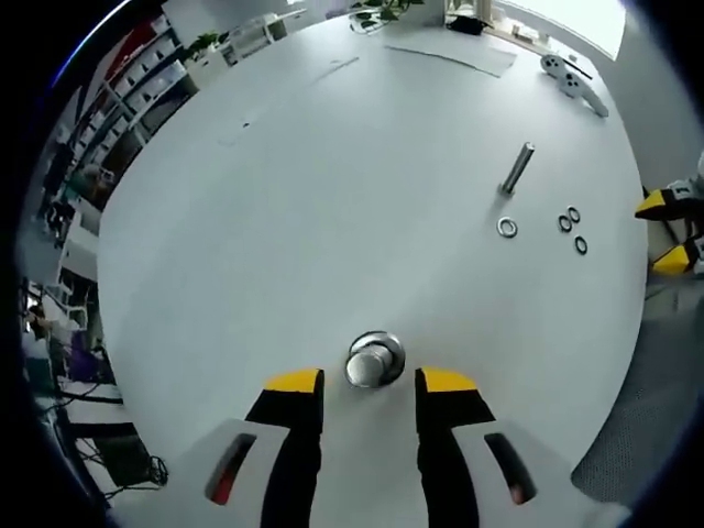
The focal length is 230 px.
What's the depth to the short metal stud seen at (374, 360) (centimeters)? Approx. 9.3 centimetres
What's the depth to the spot at (241, 166) (centimeters)? Approx. 24.5 centimetres
What's the depth to the white table seen at (275, 221) (centimeters)? Approx. 20.6 centimetres
What's the depth to the taller threaded stud seen at (517, 167) (centimeters)? Approx. 14.7 centimetres
What's the depth to the spot at (433, 281) (centimeters)? Approx. 16.8 centimetres
What's the depth to the spot at (513, 327) (centimeters)? Approx. 14.7 centimetres
Identify whichever of the spot at (358, 272) and the spot at (287, 125) lies farther from the camera. The spot at (287, 125)
